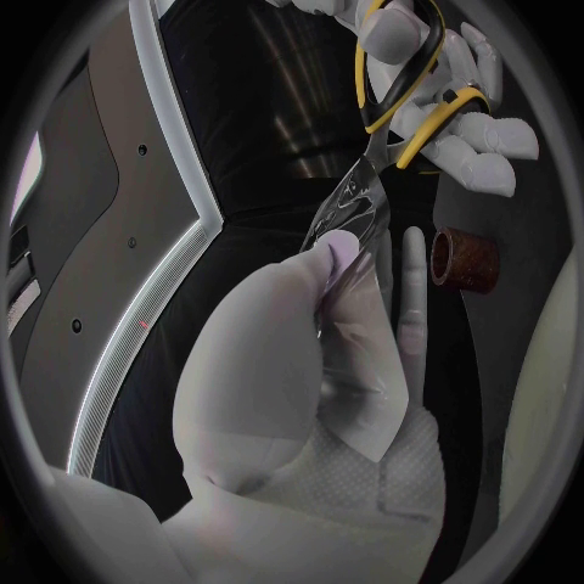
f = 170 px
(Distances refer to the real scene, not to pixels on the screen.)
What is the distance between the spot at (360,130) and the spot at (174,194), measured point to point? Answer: 47.0 inches.
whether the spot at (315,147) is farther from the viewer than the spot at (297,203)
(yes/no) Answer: No.
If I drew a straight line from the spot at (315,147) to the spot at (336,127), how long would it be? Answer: 5.9 inches.
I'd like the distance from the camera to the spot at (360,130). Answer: 25.0 inches.
